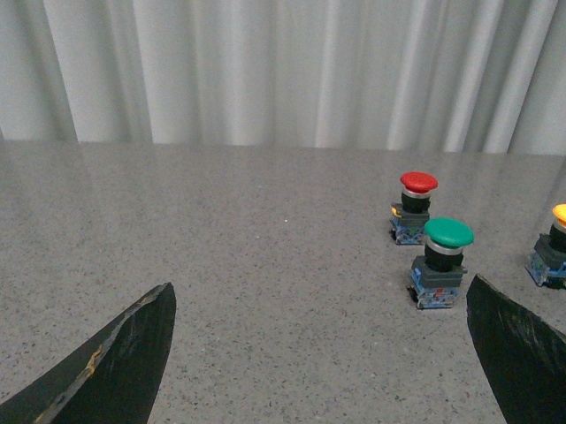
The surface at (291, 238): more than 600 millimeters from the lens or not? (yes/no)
No.
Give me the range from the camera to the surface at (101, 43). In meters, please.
0.629 meters.
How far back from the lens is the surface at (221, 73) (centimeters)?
64.4 centimeters.
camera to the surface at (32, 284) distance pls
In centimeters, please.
32.5 centimeters.
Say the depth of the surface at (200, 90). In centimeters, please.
66.4 centimeters.
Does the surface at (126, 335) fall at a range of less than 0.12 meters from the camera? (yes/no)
Yes.
